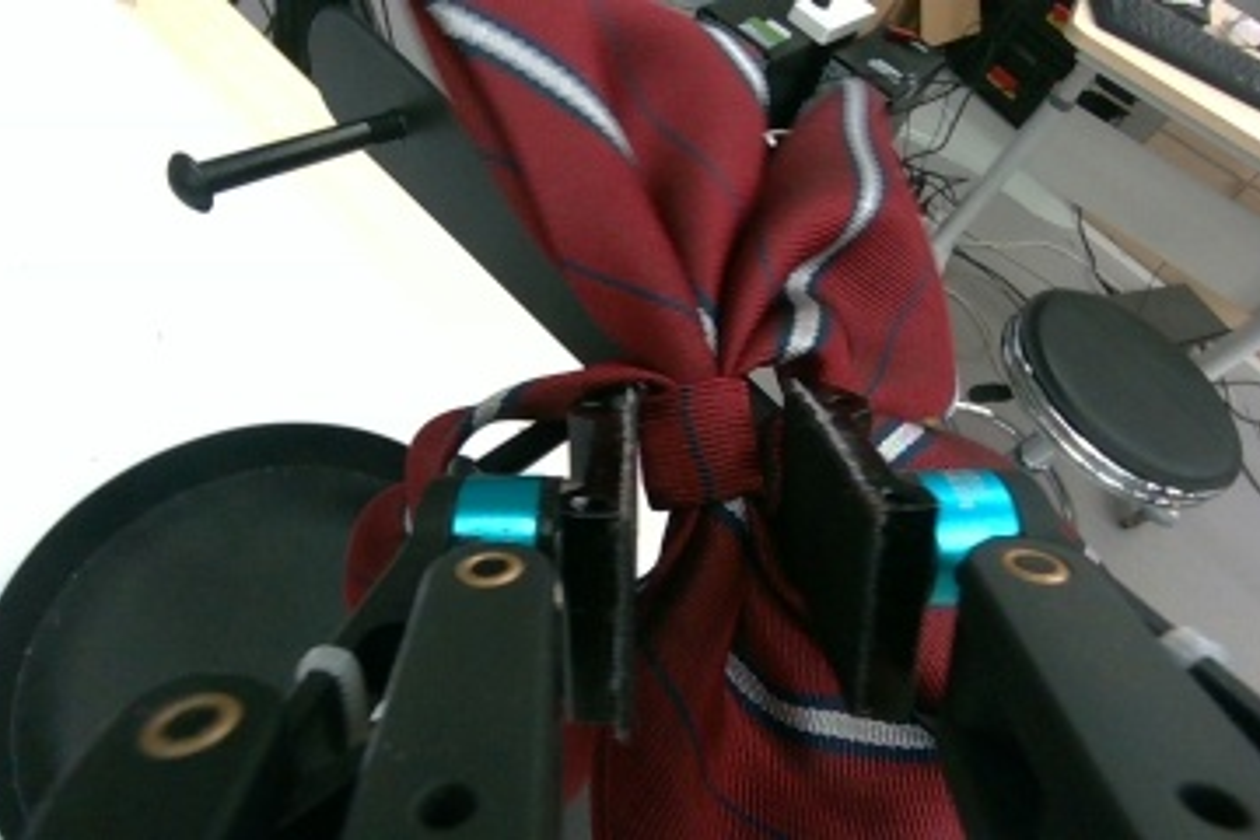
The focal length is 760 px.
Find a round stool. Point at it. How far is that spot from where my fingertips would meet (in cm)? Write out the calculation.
Where the fingertips would meet: at (692, 463), depth ~ 11.2 cm
Round stool: at (1121, 400), depth ~ 91.0 cm
Forward = object depth - fingertip depth = 91.0 - 11.2 = 79.8 cm
Right of the fingertips ~ 58.0 cm
Down from the fingertips ~ -2.8 cm
Total distance = sqrt(forward**2 + right**2 + down**2) = sqrt(79.8**2 + 58.0**2 + (-2.8)**2) = 98.7 cm
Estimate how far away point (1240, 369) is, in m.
1.938
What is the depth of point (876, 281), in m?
0.115
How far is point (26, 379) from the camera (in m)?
0.276
